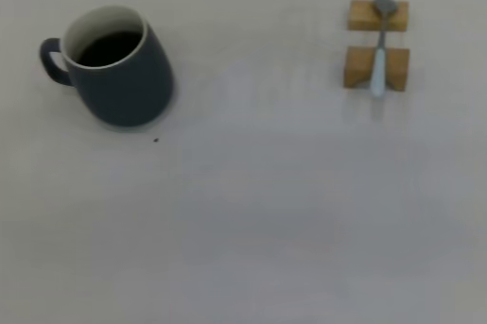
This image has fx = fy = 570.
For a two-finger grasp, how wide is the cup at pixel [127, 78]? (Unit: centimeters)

9.0 centimeters

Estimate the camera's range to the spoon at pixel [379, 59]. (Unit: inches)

21.3 inches

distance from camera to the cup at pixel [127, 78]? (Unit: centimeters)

52.4 centimeters

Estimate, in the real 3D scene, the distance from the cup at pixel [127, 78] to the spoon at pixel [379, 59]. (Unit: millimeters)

234 millimeters

